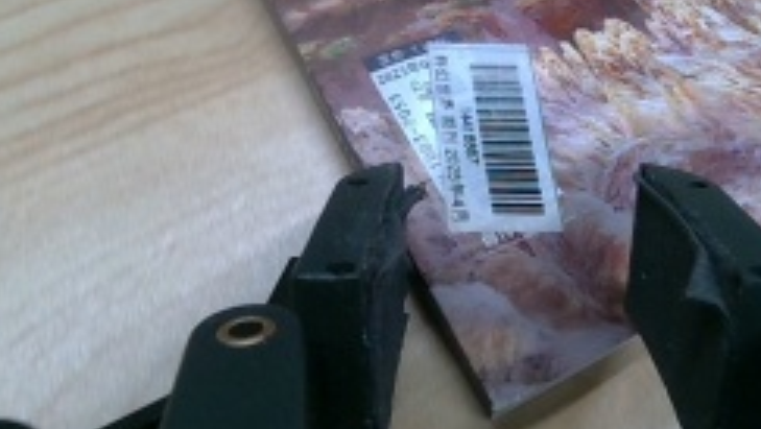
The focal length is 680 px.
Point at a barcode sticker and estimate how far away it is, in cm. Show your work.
Location: (490, 136)
Edge pixels: (440, 143), (540, 133)
Size in pixels = sqrt((540 - 440)**2 + (143 - 133)**2) = 100 px
True size ~ 1.6 cm
Distance = focal length * true size / size in pixels = 680 * 1.6 / 100 = 10.9 cm
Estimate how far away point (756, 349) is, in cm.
6.9
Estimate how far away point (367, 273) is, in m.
0.072
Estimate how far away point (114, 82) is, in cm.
11.9
